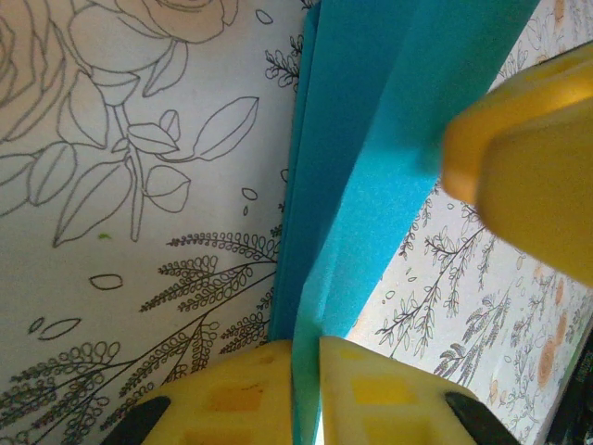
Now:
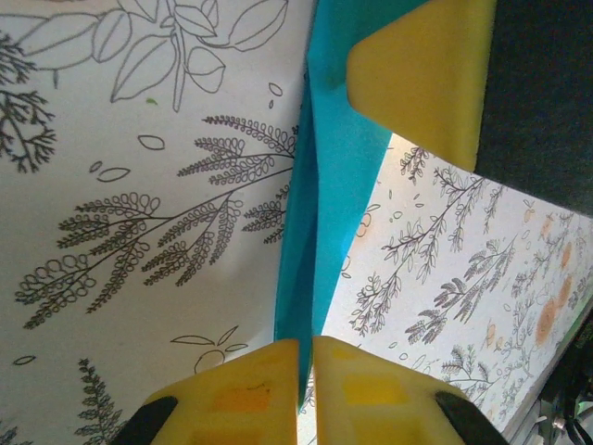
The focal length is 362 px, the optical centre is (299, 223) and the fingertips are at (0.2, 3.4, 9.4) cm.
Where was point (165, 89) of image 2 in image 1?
[120, 219]
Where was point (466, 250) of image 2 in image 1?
[462, 312]
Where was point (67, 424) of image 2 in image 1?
out of view
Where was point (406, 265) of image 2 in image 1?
[402, 344]
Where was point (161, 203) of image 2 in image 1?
[121, 347]
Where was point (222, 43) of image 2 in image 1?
[186, 156]
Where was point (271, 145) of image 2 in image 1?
[248, 254]
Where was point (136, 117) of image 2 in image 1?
[86, 257]
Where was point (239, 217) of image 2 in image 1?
[215, 340]
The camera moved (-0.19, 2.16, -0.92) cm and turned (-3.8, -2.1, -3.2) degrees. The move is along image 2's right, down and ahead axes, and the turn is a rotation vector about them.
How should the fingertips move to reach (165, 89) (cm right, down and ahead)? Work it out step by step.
In image 1: (120, 219)
Lens distortion: small
With the camera's turn undone = (120, 219) rotated by (3.8, 2.1, 3.2) degrees = (137, 186)
Disparity in y = 186 - 89 = 97 px
Pixels from centre = 186 - 223 = -37 px
Depth = (focal length * move down - pixels from centre * move ahead) / disparity = (362 * 2.16 - (-37) * (-0.92)) / 97 = (781.92 - 34.04) / 97 = 747.88 / 97 = 7.7 cm
Right of the camera = (x - centre x) * depth / focal length = (165 - 299) * 7.7 / 362 = -2.9 cm
Down from the camera = (y - centre y) * depth / focal length = (89 - 223) * 7.7 / 362 = -2.9 cm
Offset = (right, down, depth) - fingertips = (-2.9, -2.9, 7.7) - (0.2, 3.4, 9.4) = (-3.1, -6.3, -1.7) cm
Between the fingers? no
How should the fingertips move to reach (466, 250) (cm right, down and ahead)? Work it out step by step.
In image 1: (462, 312)
Lens distortion: small
With the camera's turn undone = (462, 312) rotated by (3.8, 2.1, 3.2) degrees = (471, 297)
Disparity in y = 297 - 250 = 47 px
Pixels from centre = 297 - 223 = 74 px
Depth = (focal length * move down - pixels from centre * move ahead) / disparity = (362 * 2.16 - 74 * (-0.92)) / 47 = (781.92 - (-68.08)) / 47 = 850 / 47 = 18.1 cm
Right of the camera = (x - centre x) * depth / focal length = (466 - 299) * 18.1 / 362 = 8.4 cm
Down from the camera = (y - centre y) * depth / focal length = (250 - 223) * 18.1 / 362 = 1.4 cm
Offset = (right, down, depth) - fingertips = (8.4, 1.4, 18.1) - (0.2, 3.4, 9.4) = (8.2, -2.0, 8.7) cm
Between the fingers? no
